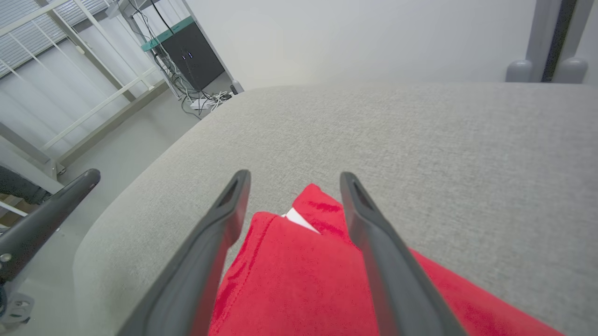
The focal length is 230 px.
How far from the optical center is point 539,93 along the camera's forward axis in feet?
0.720

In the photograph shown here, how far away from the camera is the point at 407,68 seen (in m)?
0.569

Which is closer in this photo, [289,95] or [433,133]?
[433,133]

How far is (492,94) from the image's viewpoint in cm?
23.8

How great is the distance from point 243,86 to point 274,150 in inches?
34.00

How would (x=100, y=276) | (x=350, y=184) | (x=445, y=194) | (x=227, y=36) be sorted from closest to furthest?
(x=350, y=184) → (x=445, y=194) → (x=100, y=276) → (x=227, y=36)

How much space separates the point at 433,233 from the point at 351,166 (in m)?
0.095

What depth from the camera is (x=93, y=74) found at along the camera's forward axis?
2298 mm

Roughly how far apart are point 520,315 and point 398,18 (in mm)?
572

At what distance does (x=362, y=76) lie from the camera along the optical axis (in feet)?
2.165

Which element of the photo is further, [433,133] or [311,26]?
[311,26]

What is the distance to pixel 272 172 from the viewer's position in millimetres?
268

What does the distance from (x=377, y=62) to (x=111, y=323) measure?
70.1 cm

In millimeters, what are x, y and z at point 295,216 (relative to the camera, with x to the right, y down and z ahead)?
(-2, 40, 177)

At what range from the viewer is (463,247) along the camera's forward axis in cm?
14.1

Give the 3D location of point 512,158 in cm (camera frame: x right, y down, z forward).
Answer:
(16.5, -0.5, 17.0)

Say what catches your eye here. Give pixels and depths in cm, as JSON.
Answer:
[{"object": "red garment", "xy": [304, 276], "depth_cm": 14.5}]

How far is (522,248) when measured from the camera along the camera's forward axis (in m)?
0.128
